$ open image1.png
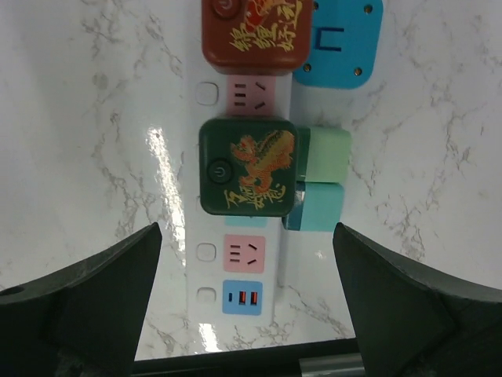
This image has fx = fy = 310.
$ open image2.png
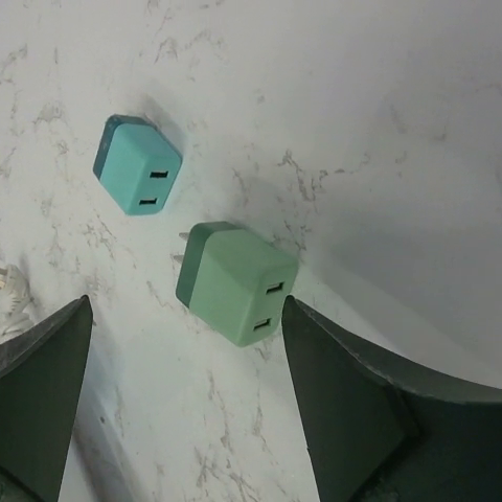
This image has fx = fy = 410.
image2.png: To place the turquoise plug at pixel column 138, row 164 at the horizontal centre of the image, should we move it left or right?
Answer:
Right.
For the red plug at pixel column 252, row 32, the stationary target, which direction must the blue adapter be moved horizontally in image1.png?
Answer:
Left.
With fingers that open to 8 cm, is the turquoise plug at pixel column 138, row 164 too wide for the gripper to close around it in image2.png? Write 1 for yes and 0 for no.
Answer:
0
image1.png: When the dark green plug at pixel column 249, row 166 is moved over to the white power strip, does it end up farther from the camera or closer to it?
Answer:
Farther.
